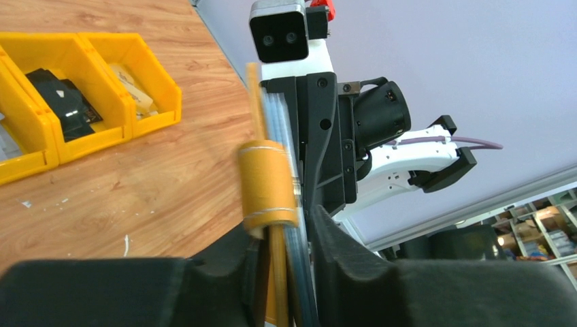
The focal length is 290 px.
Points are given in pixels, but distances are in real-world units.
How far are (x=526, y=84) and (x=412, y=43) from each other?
28.0 cm

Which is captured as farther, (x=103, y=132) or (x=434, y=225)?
(x=434, y=225)

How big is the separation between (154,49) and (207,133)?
23.7 cm

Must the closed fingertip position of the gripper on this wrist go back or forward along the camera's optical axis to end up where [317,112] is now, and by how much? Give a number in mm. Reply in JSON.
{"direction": "forward", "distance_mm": 53}

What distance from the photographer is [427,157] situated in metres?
0.425

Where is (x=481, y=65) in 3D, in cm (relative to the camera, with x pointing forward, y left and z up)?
(70.9, -45.8, 24.6)

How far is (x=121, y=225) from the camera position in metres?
0.459

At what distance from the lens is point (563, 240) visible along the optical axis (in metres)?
4.420

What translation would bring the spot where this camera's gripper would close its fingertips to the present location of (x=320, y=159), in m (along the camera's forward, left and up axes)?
(0.037, -0.018, 0.023)

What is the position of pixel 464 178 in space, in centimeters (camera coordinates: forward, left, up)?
(80.4, -47.0, -3.2)

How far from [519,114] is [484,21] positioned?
238 millimetres

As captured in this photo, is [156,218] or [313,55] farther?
[156,218]

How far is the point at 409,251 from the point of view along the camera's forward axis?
2305 mm

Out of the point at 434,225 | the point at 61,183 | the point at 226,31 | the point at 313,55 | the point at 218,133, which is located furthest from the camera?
the point at 226,31

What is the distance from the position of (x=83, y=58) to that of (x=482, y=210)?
96.7cm

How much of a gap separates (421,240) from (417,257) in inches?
10.06

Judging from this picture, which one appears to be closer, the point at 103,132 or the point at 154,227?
the point at 103,132

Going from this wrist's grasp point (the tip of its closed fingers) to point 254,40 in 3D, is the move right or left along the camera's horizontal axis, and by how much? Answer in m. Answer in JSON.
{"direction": "left", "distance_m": 0.029}

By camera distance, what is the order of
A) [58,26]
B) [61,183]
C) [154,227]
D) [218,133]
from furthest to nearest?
[218,133]
[58,26]
[154,227]
[61,183]

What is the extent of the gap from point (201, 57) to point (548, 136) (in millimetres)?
905

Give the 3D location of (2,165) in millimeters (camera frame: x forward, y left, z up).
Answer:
(348, 349, 1)

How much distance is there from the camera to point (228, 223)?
2.024 feet

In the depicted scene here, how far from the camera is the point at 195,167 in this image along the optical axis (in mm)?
621

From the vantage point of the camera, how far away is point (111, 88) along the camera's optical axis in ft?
1.544

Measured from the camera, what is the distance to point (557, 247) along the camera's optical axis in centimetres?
433.9

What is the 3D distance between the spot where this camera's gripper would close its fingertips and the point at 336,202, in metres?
0.081

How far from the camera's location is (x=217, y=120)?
2.437ft
